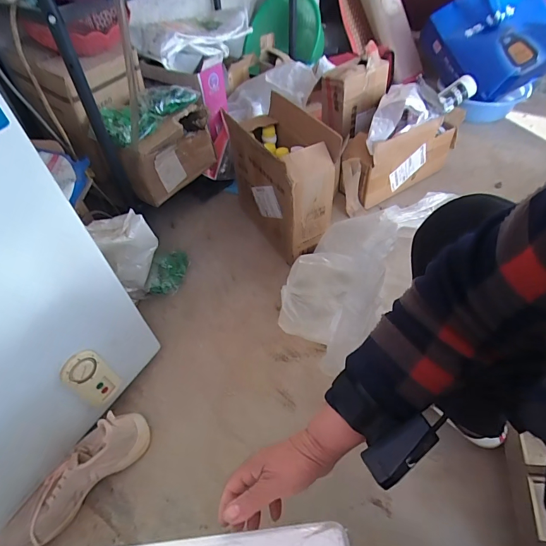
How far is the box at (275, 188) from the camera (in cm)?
84.2
